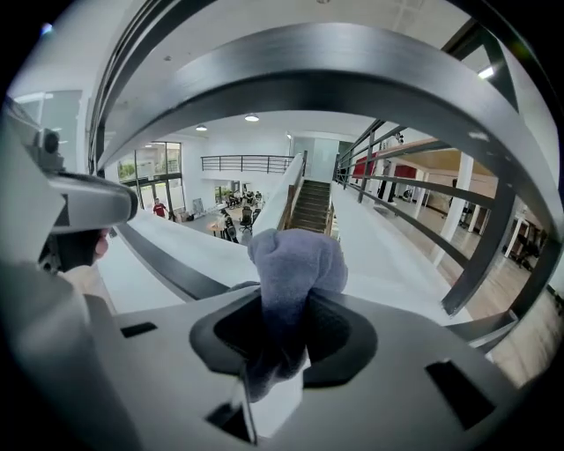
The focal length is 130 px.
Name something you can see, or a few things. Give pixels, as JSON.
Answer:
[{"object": "thick bar", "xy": [352, 62]}]

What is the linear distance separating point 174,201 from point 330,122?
357.37 inches

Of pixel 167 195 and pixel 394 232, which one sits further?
pixel 167 195

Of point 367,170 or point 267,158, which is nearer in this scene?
point 367,170

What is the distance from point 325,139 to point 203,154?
753.1 centimetres

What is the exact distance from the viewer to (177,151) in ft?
19.168

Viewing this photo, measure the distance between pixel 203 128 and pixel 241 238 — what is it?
584.1cm

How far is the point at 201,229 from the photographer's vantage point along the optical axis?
652.8 centimetres

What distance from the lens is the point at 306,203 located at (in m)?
5.017

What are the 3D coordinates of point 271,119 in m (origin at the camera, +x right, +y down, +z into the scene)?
(-0.539, -4.818, 5.292)

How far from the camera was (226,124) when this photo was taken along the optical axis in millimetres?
5833

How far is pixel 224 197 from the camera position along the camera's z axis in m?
10.880

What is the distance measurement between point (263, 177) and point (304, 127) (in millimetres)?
3065

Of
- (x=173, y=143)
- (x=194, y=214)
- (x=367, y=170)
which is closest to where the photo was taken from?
(x=367, y=170)

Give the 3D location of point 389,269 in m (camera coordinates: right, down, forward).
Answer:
(0.488, 0.216, 0.501)

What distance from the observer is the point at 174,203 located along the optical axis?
651.1 cm

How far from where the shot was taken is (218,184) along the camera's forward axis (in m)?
9.724

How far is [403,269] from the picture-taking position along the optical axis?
417 mm
